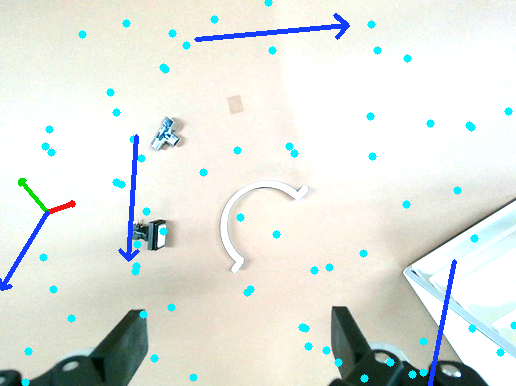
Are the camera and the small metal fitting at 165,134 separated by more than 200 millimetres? yes
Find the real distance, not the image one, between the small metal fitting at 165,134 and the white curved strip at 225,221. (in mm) 184 millimetres
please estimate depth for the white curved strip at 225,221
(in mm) 554 millimetres
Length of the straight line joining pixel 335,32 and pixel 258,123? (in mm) 204 millimetres
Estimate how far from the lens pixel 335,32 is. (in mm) 532 millimetres
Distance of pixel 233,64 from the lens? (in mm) 538 millimetres
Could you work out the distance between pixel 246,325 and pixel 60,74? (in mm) 563 millimetres
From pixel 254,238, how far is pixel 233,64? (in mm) 308 millimetres
